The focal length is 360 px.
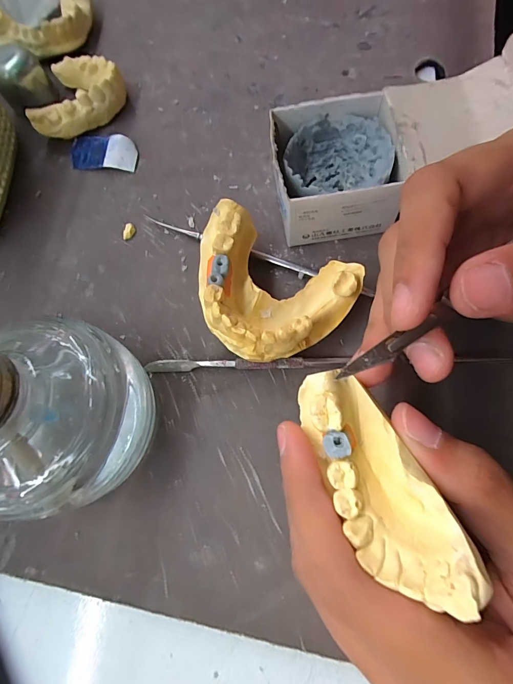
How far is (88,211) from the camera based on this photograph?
0.663 feet

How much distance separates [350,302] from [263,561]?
11.2 centimetres

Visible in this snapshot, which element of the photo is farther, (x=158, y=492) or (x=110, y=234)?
(x=110, y=234)

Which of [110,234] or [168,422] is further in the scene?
[110,234]

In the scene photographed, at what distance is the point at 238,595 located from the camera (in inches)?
5.38

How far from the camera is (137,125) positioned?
21.8 centimetres

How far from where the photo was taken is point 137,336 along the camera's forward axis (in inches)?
6.96

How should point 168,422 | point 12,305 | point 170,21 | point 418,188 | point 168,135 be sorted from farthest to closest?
1. point 170,21
2. point 168,135
3. point 12,305
4. point 168,422
5. point 418,188

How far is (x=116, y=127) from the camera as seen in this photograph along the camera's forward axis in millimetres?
219

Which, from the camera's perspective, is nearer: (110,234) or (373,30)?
(110,234)

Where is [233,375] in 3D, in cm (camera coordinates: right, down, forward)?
(-1.1, 1.5, 16.7)

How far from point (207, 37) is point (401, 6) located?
0.415 ft

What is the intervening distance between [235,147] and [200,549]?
0.207 meters

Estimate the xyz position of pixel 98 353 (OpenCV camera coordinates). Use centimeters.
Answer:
(-6.0, 0.4, 13.5)

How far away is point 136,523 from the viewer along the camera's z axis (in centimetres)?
14.9

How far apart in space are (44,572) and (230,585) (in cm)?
7.4

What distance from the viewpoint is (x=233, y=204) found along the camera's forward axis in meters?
0.159

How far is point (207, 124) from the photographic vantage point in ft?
0.705

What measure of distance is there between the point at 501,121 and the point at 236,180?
0.125 meters

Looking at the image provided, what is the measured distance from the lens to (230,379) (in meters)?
0.167

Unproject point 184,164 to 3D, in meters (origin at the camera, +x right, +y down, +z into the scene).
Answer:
(-0.042, -0.103, 0.206)

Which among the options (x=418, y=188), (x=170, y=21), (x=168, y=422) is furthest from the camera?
(x=170, y=21)

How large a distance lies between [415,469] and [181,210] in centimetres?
17.0
